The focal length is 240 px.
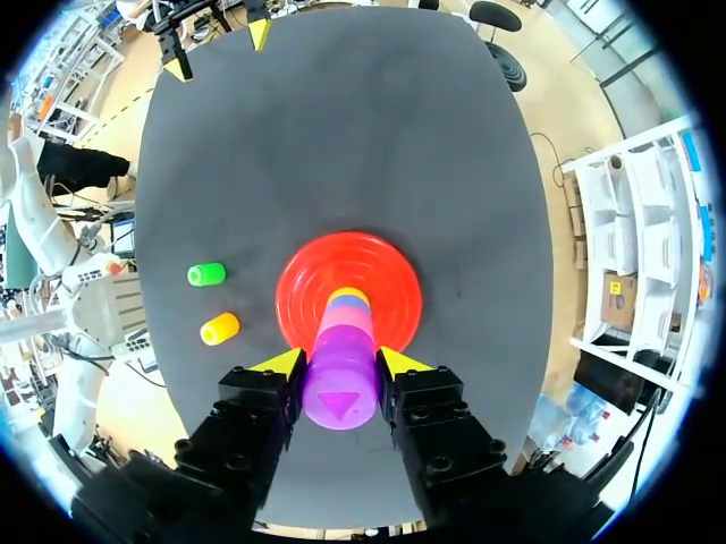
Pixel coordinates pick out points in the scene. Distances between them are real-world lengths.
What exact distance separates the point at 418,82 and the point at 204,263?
0.398 m

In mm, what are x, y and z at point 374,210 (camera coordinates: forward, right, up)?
(276, 30, 64)

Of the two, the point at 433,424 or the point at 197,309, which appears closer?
the point at 433,424

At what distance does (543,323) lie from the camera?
0.270m

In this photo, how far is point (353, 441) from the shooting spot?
28.7cm

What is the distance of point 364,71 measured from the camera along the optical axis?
0.870ft

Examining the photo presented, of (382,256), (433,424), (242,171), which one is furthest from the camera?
(242,171)

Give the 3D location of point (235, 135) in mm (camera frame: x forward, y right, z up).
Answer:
(278, -162, 184)

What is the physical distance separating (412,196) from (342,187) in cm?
8.5

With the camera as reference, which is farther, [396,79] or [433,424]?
[396,79]

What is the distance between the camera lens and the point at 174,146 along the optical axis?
28.1cm

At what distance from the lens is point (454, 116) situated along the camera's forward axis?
0.264 m

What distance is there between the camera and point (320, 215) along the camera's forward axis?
278 millimetres

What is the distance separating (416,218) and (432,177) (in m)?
0.058

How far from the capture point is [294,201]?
279 millimetres

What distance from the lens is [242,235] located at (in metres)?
0.283

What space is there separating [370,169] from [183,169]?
0.927 feet

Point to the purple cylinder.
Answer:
(340, 391)
